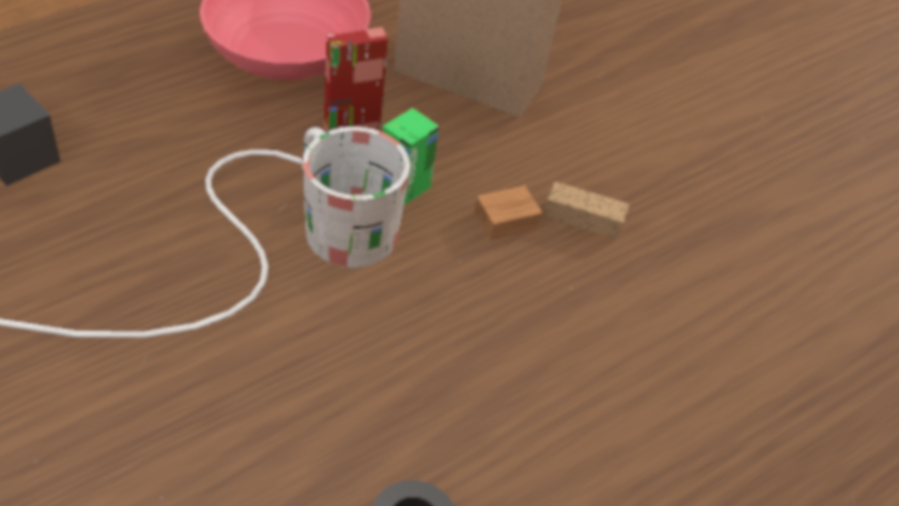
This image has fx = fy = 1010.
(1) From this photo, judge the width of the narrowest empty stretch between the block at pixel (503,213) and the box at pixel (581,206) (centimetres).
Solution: 1.0
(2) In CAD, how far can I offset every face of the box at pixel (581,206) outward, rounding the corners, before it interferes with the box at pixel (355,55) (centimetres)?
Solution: 15.8
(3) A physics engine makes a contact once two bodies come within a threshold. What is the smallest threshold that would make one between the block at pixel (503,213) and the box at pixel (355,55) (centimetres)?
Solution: 11.1
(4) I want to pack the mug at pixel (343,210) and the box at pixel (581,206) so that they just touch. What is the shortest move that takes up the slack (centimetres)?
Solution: 12.5
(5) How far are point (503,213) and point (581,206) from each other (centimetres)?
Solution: 6.6
